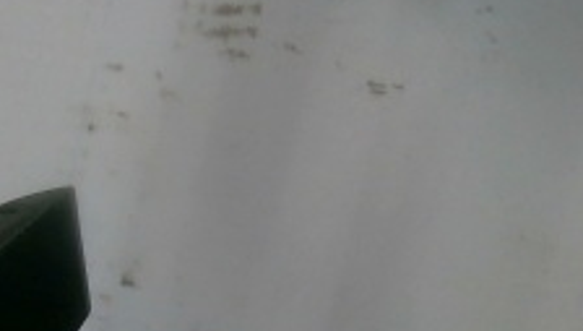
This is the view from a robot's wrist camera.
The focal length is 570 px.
How far does the camera sit from pixel [110, 280]? Answer: 0.262 m.
How far is pixel [256, 319] from where the picture was taken? Answer: 0.251 m.
Checking: how far is pixel [9, 92] from pixel [287, 316]? Answer: 0.177 m.
Looking at this photo, what's the depth of pixel [313, 136]? Answer: 0.259 m.
distance from camera to pixel [381, 110]? Answer: 0.258 m.
Can you tell if pixel [287, 316] is more than 0.2 m away from the camera? Answer: Yes.
What's the z-distance of pixel [464, 123] from the camera? Answer: 0.253 m.
Could you estimate how far pixel [9, 92] is from the camera? Answer: 0.282 m.
